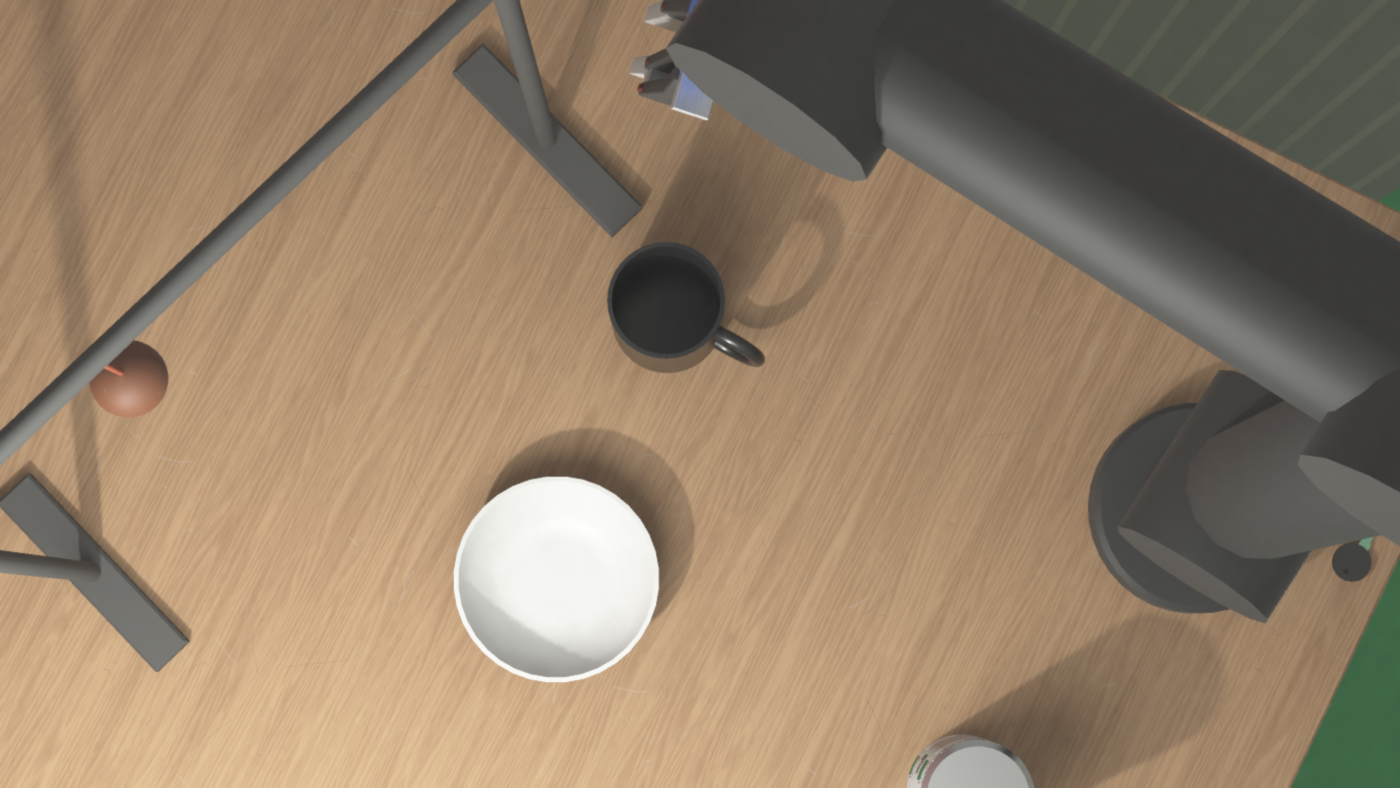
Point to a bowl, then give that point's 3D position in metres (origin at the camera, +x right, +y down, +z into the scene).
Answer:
(556, 579), at (-0.098, 0.127, 1.778)

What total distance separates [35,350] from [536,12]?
41.9 cm

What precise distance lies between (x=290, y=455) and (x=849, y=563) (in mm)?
392

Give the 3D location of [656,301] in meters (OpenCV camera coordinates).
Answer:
(-0.030, -0.064, 1.796)

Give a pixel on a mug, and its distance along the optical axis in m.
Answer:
(672, 310), 1.796 m

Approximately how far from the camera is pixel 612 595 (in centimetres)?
177.6

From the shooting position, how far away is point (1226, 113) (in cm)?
257.3

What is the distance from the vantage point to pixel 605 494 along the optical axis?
175.2 centimetres

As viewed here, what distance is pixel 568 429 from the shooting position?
1792mm

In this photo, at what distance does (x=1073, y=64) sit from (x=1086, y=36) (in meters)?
1.460

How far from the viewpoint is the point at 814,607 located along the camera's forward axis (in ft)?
5.842

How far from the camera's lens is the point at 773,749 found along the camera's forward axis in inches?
69.73

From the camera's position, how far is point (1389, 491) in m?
1.049

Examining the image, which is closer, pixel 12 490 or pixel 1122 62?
pixel 12 490

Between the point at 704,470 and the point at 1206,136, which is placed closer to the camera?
the point at 1206,136

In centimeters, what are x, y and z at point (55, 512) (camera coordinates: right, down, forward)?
(-44.0, 8.1, 177.3)

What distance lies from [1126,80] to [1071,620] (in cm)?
71.7

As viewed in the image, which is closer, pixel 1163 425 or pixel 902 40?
pixel 902 40

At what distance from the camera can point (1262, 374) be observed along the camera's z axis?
43.39 inches
